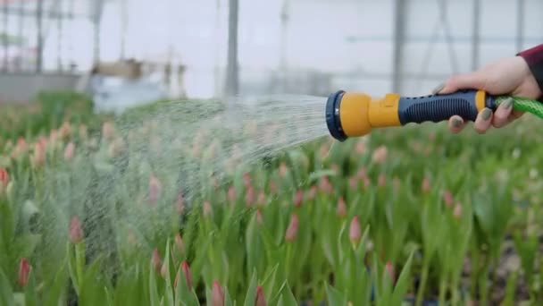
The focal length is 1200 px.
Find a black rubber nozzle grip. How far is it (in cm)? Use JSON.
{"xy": [443, 106], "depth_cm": 131.3}
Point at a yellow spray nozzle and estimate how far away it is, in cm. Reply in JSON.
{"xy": [397, 110], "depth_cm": 130.6}
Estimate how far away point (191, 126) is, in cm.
142.6
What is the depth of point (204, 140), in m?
1.581
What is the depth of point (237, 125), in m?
1.437
